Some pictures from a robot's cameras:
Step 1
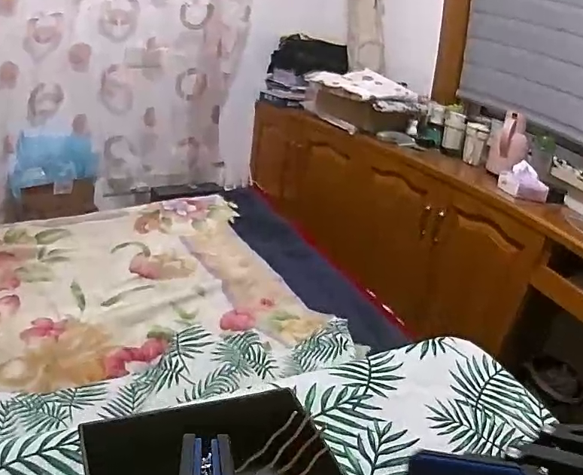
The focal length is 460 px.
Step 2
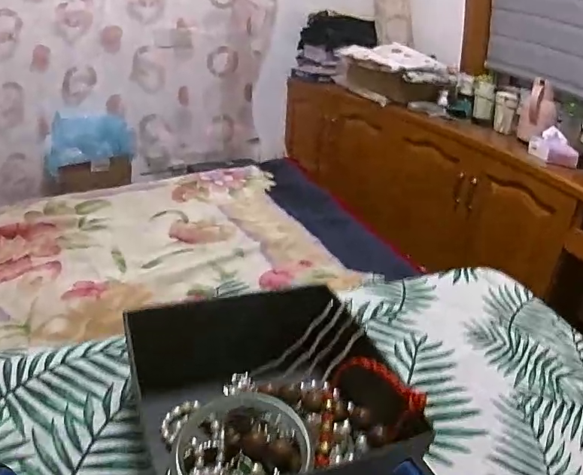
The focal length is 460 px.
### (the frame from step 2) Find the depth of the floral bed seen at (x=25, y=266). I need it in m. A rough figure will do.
0.9m

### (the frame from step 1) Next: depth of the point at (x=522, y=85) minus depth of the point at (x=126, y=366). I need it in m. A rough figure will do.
0.9m

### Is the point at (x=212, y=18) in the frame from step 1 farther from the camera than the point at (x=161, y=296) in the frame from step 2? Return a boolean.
true

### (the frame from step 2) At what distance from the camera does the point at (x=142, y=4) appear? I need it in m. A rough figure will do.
1.8m

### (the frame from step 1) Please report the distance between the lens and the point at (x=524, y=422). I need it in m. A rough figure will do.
0.4m

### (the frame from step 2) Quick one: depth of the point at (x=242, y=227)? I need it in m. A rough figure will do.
1.2m

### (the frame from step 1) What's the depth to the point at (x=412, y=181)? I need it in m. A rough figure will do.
1.6m

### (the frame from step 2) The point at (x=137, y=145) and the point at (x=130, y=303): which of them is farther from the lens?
the point at (x=137, y=145)

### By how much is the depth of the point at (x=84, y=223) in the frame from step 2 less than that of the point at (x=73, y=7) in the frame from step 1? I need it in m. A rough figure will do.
0.5m

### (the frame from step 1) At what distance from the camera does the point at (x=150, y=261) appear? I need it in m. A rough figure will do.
1.1m

